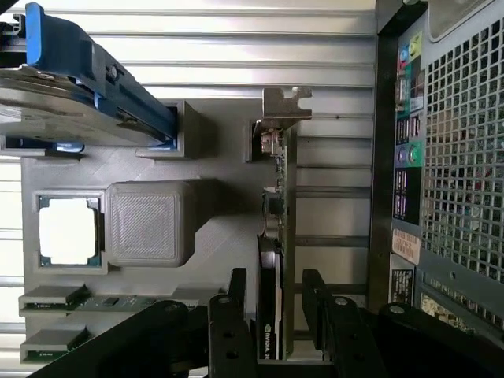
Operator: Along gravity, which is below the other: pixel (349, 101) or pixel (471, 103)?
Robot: Pixel (349, 101)
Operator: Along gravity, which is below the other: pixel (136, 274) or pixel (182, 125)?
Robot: Pixel (136, 274)
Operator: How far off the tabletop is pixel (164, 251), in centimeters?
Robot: 14.3 cm
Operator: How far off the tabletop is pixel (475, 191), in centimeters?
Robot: 10.6 cm
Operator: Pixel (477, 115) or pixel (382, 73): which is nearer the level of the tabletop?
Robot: Pixel (382, 73)
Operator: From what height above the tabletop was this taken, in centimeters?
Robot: 24.5 cm
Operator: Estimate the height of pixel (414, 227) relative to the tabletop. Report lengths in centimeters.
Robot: 5.1 cm
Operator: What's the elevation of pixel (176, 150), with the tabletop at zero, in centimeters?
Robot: 4.0 cm
